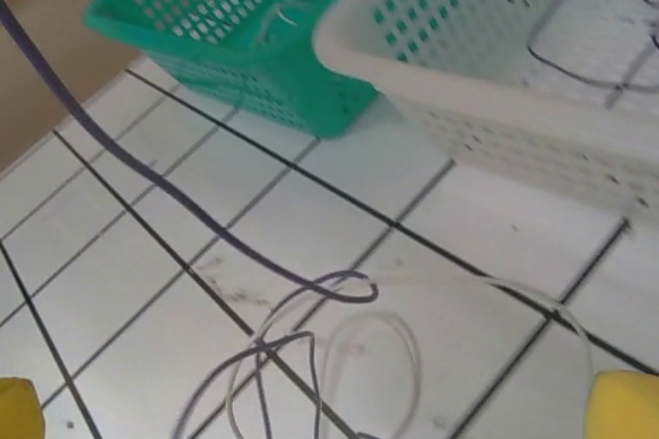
Measured from the fingertips, the white basket at (512, 123) is 14.1 cm away.
